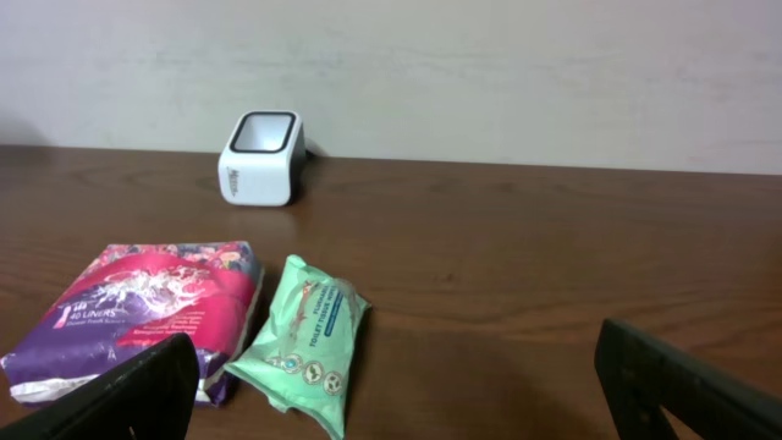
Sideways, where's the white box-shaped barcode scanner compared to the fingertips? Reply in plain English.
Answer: 14.7 centimetres left, roughly.
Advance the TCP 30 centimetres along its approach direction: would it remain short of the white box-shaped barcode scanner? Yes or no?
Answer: Yes.
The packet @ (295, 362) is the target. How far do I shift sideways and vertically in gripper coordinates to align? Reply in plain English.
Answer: You'd move 5.7 centimetres left and 11.0 centimetres down.
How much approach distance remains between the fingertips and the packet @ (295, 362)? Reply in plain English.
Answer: Roughly 11.2 centimetres.
